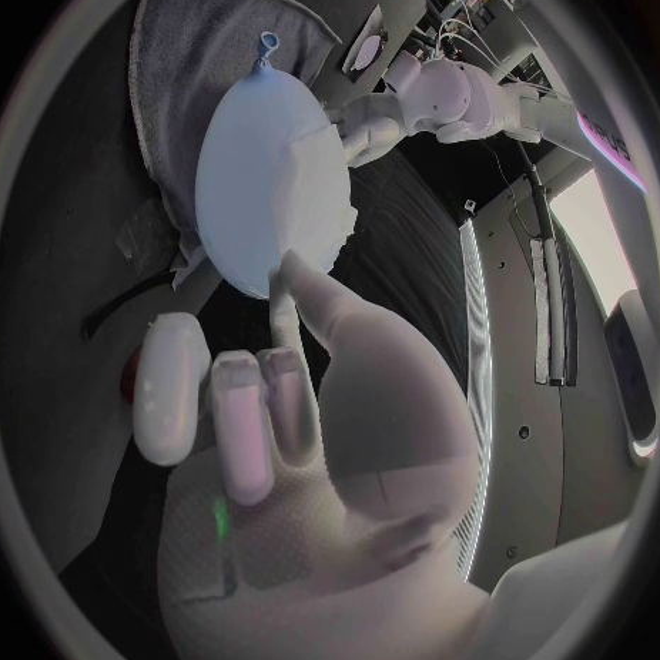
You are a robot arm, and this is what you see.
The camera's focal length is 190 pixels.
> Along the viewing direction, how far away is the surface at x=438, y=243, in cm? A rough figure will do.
I'd estimate 162 centimetres.
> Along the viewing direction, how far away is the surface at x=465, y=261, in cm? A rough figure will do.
I'd estimate 184 centimetres.
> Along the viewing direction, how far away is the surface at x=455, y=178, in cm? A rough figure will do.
I'd estimate 179 centimetres.
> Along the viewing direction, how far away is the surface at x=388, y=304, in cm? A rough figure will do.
I'd estimate 108 centimetres.
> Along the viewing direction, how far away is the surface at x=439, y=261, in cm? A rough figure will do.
I'd estimate 154 centimetres.
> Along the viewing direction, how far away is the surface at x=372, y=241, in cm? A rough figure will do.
I'd estimate 115 centimetres.
